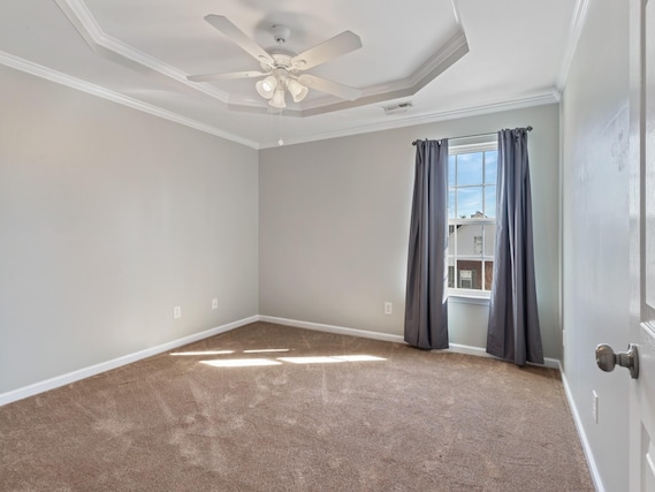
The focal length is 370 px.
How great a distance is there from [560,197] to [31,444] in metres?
4.04

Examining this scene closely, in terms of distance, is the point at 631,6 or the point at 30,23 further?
the point at 30,23

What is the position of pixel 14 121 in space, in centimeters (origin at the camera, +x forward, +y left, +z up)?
(254, 215, 86)

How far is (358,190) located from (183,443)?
292 cm

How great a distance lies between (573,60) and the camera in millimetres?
2311

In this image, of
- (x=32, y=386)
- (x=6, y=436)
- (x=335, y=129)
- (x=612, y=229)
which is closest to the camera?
(x=612, y=229)

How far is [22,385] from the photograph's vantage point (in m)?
2.61

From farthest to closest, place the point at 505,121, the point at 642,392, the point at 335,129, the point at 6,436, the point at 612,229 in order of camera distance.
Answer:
1. the point at 335,129
2. the point at 505,121
3. the point at 6,436
4. the point at 612,229
5. the point at 642,392

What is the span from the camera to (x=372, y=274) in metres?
4.07

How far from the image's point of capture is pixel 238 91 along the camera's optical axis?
3.33 meters

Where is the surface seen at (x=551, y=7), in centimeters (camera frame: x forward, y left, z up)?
(196, -121, 128)

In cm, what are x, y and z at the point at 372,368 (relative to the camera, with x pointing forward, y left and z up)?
(319, -39, -106)

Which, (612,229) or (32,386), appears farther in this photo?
(32,386)

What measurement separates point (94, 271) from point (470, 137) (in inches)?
140

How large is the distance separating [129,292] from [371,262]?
94.8 inches

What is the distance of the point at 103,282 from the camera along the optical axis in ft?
10.2

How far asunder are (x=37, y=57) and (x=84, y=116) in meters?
0.52

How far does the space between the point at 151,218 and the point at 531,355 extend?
3673mm

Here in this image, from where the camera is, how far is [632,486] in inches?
31.1

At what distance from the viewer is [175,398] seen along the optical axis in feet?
8.59

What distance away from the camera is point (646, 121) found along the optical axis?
693mm

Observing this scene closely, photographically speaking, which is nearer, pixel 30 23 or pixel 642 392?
pixel 642 392

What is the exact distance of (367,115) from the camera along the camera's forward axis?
146 inches
